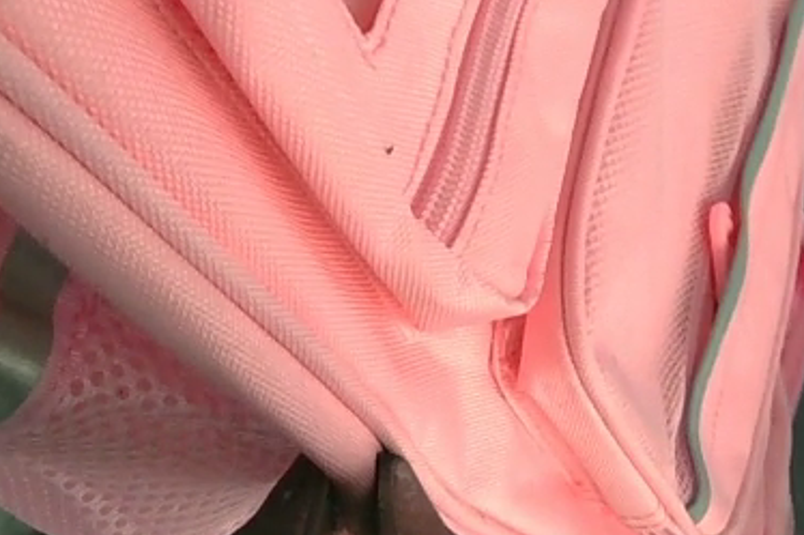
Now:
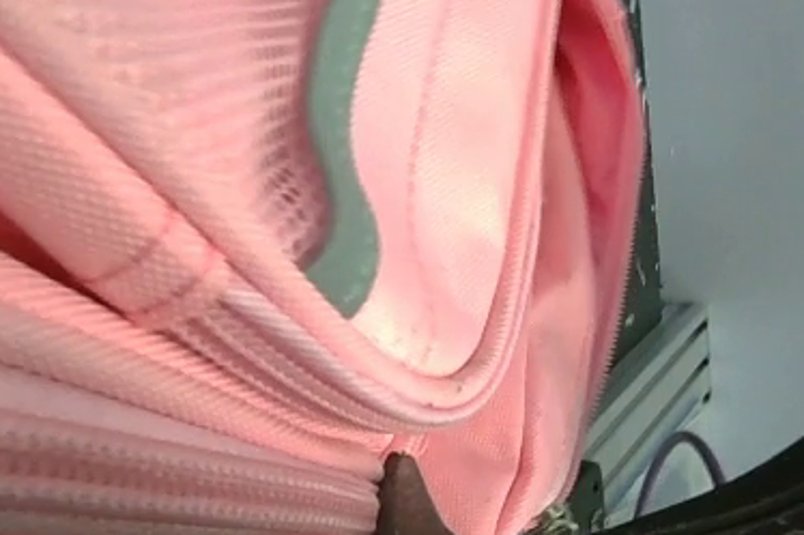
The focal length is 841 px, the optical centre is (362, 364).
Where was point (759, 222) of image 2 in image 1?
out of view
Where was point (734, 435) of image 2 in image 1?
out of view
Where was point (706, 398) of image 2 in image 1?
out of view
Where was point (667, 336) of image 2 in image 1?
out of view
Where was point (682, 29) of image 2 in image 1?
out of view
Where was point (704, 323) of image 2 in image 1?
out of view
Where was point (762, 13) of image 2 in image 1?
out of view
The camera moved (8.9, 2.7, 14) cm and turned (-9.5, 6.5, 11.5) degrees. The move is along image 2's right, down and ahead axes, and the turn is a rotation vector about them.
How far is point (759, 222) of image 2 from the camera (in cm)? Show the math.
Match in image 1: out of view, so can't triangulate
Depth: about 55.8 cm
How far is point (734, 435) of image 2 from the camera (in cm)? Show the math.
Match in image 1: out of view, so can't triangulate
Depth: about 64.0 cm
